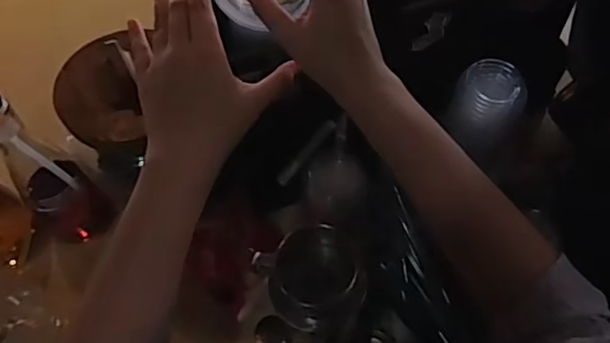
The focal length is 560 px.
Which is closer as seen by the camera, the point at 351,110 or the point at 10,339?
the point at 351,110

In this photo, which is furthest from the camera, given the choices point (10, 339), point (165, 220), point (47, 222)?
point (47, 222)

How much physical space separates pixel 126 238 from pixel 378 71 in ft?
0.708

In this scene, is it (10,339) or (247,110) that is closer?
(247,110)

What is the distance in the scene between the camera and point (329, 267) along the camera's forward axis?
0.548 metres

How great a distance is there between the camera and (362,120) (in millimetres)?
427

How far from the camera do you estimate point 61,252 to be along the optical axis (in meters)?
0.687

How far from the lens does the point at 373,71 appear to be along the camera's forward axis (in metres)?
0.417

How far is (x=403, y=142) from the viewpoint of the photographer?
0.424m

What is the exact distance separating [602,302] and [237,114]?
1.001 feet

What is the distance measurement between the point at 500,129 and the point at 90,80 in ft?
1.221

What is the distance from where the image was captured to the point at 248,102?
440 millimetres

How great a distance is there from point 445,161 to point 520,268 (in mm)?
92

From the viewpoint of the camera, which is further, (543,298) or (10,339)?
(10,339)

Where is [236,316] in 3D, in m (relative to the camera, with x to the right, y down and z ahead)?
(-0.067, 0.148, 0.617)

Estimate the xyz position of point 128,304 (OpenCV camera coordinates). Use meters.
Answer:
(-0.119, 0.090, 0.420)

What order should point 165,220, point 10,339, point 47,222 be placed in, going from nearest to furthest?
1. point 165,220
2. point 10,339
3. point 47,222

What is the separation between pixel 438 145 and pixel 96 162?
40.0cm

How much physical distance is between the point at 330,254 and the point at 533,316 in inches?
8.31

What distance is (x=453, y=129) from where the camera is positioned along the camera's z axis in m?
0.510

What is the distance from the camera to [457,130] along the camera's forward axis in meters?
0.507

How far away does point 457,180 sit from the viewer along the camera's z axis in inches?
16.31

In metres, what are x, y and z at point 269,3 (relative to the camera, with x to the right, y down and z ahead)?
(-0.025, -0.129, 0.425)
